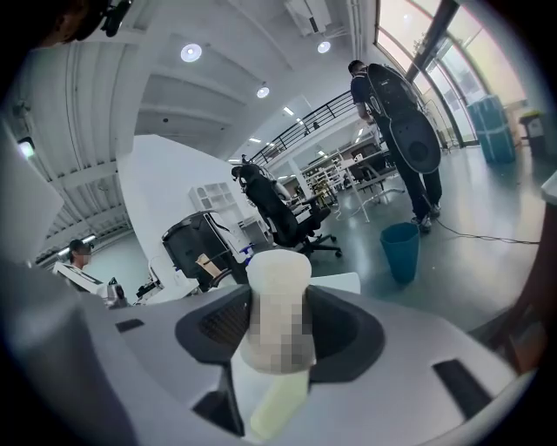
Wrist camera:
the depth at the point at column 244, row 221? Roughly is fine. 2.7 m, roughly.
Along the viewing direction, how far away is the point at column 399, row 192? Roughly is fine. 1.6 m.
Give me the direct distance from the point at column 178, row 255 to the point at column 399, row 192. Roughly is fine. Close to 3.1 m.
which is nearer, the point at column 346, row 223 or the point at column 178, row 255 The point at column 178, row 255.
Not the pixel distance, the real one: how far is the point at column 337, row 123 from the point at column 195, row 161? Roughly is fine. approx 4.7 m
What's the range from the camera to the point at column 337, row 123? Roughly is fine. 3.8 m, roughly.
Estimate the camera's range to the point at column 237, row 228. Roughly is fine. The depth is 2.7 m.
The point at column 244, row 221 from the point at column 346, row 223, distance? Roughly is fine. roughly 1.9 m
